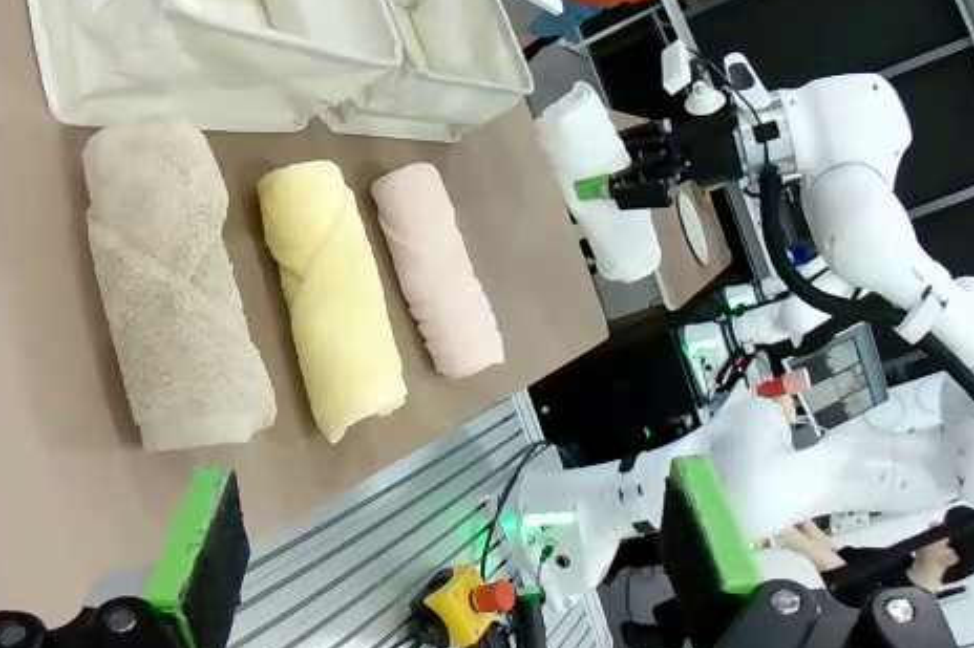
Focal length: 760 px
Quick check: width of the yellow towel seen at (311, 221)? (in cm)
7.3cm
Tell me the distance between the tan towel seen at (196, 378) and the yellow towel seen at (311, 221). (in cm)
19.6cm
The yellow towel seen at (311, 221) and the tan towel seen at (196, 378): which one is nearer to the camera?
The tan towel
